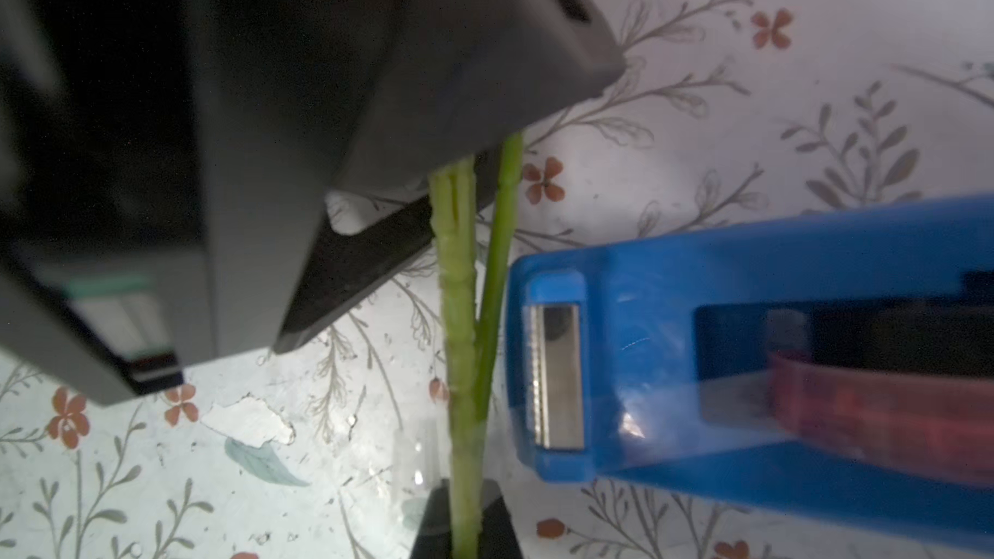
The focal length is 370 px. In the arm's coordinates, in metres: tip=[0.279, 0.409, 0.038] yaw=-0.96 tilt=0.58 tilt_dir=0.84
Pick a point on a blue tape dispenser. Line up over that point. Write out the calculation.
Blue tape dispenser: at (684, 292)
Spot straight below the gripper: (476, 479)
Error right in the picture ≈ 0.048 m
Error up in the picture ≈ 0.049 m
Picture right, in the arm's axes = (cos(yaw), sin(yaw)) = (cos(-0.96), sin(-0.96)) = (0.574, -0.819)
Picture up, in the arm's axes = (-sin(yaw), cos(yaw)) = (0.819, 0.574)
Move = error right · picture right + error up · picture up = 0.048 · (0.574, -0.819) + 0.049 · (0.819, 0.574) = (0.068, -0.011) m
New position = tip + move = (0.279, 0.409) + (0.068, -0.011) = (0.347, 0.398) m
Distance to move = √(0.068² + (-0.011)²) = 0.069 m
Lined up before the move (within 0.02 m)? 0.069 ≥ 0.02, so no
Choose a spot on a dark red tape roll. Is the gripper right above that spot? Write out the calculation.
Dark red tape roll: at (880, 412)
Spot straight below the gripper: (476, 479)
Error right in the picture ≈ 0.066 m
Error up in the picture ≈ 0.030 m
Picture right, in the arm's axes = (cos(yaw), sin(yaw)) = (cos(-0.96), sin(-0.96)) = (0.574, -0.819)
Picture up, in the arm's axes = (-sin(yaw), cos(yaw)) = (0.819, 0.574)
Move = error right · picture right + error up · picture up = 0.066 · (0.574, -0.819) + 0.030 · (0.819, 0.574) = (0.062, -0.037) m
New position = tip + move = (0.279, 0.409) + (0.062, -0.037) = (0.341, 0.372) m
Distance to move = √(0.062² + (-0.037)²) = 0.072 m
Lined up (within 0.02 m)? 0.072 ≥ 0.02, so no
